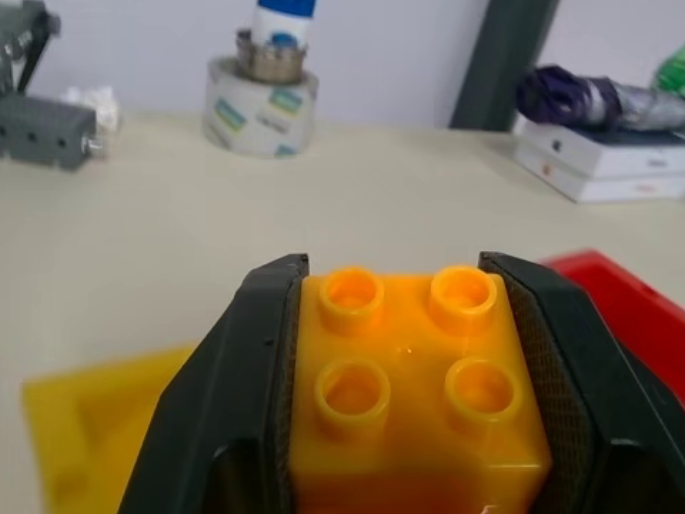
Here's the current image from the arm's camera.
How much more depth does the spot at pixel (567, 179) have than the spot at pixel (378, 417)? 458mm
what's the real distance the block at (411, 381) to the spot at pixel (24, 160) 390mm
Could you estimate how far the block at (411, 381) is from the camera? 75mm
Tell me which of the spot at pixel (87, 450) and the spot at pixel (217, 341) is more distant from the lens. The spot at pixel (87, 450)
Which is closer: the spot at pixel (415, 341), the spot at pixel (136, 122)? The spot at pixel (415, 341)
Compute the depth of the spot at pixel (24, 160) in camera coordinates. 382mm
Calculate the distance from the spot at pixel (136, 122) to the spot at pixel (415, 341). 447mm
